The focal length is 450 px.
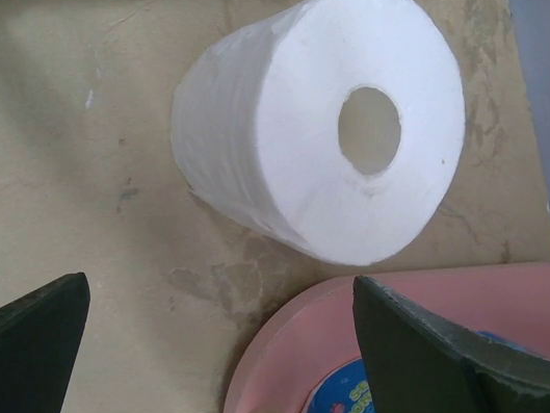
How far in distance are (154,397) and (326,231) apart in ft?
0.543

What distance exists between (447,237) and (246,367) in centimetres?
20.3

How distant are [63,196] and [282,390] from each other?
0.174 m

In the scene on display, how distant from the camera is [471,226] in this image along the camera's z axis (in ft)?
1.281

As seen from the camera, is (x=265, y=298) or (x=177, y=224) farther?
(x=265, y=298)

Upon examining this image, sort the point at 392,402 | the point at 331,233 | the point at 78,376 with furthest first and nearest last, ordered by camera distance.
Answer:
the point at 78,376, the point at 331,233, the point at 392,402

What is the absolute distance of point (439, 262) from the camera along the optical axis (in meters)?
0.377

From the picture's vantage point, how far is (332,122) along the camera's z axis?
17.6 cm

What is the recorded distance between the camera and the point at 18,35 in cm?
20.3

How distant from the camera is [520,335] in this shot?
1.337ft

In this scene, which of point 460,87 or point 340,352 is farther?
point 340,352

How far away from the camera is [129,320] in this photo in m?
0.252

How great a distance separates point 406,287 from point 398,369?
231 mm

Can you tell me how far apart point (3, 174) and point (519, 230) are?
417 millimetres

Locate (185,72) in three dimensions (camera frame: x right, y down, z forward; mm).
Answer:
(-50, -74, 246)

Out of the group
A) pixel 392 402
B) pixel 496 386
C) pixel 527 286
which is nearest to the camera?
pixel 496 386

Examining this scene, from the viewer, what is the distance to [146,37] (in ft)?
0.763

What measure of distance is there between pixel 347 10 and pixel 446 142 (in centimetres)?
7.7

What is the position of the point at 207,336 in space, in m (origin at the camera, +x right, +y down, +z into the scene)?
(-0.043, 0.082, 0.279)

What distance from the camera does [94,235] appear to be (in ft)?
0.769

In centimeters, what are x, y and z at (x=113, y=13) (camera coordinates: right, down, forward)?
(-8.2, -9.9, 22.3)

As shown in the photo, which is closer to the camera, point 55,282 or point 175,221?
point 55,282

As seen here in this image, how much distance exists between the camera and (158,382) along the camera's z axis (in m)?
0.267
